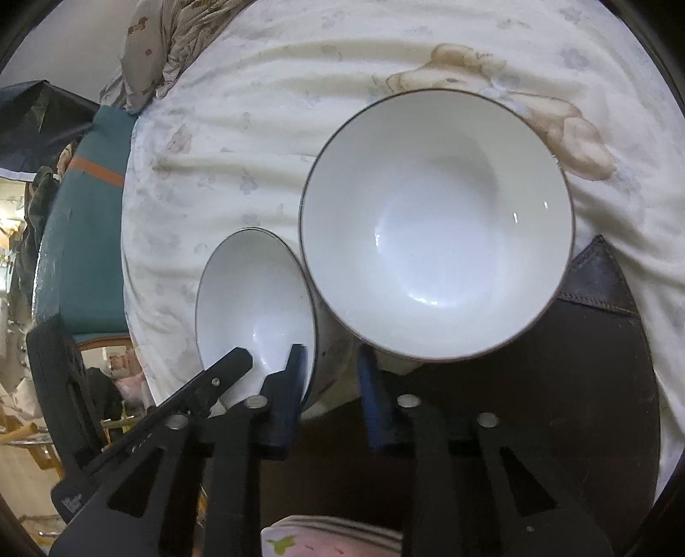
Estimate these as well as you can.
Input: What distance is pixel (509, 204) from the camera at? Roughly is fine.
Output: 9 centimeters
Input: Compute the depth of pixel (414, 126) in camera coordinates. Roughly is fine.
Output: 10 centimeters
Input: Given pixel (329, 286) and pixel (162, 300), return the one farther from the camera.
Output: pixel (162, 300)
Input: How far into the scene is pixel (253, 345), counting from the camera? Roughly is fine.
Output: 18 centimeters
